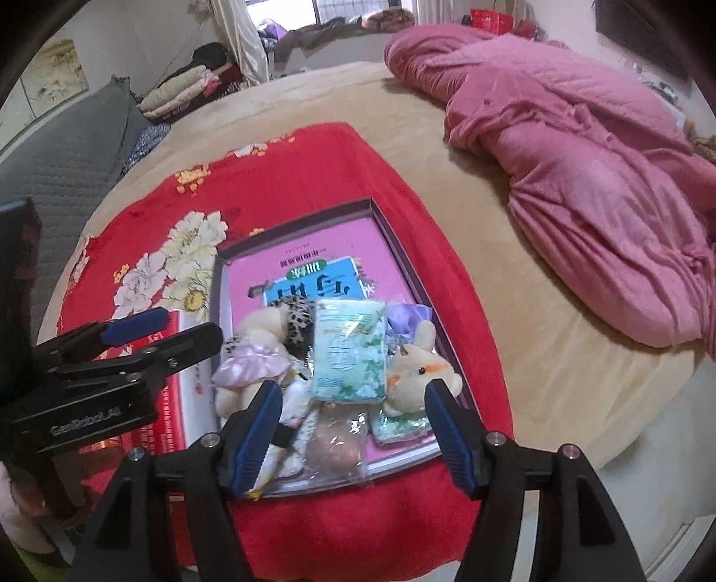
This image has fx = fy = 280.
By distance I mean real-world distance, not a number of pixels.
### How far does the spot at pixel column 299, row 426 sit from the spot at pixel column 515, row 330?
approx 234 mm

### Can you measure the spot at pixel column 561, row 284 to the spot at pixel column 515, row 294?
Straight line: 77 mm.

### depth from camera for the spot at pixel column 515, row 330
The depth is 257 mm.

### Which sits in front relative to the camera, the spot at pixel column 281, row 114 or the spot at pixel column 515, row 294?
The spot at pixel column 515, row 294, it seems.

